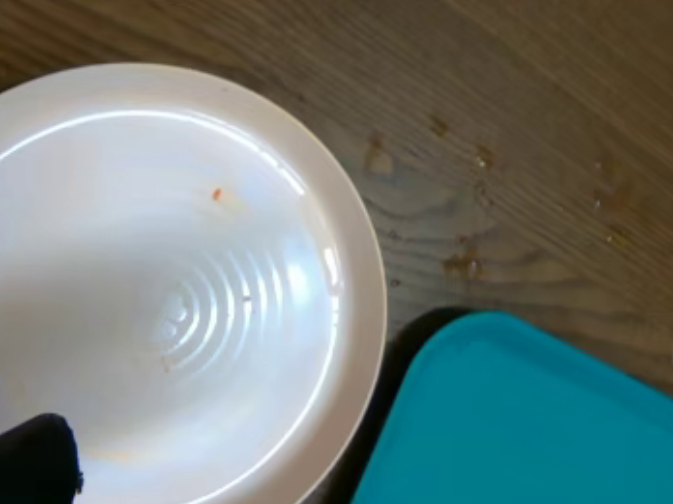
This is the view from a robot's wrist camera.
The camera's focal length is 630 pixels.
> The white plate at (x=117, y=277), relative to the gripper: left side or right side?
Left
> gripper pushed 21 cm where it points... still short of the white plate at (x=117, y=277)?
No
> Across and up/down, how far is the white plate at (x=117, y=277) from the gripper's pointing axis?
Left 10.0 cm and down 5.1 cm
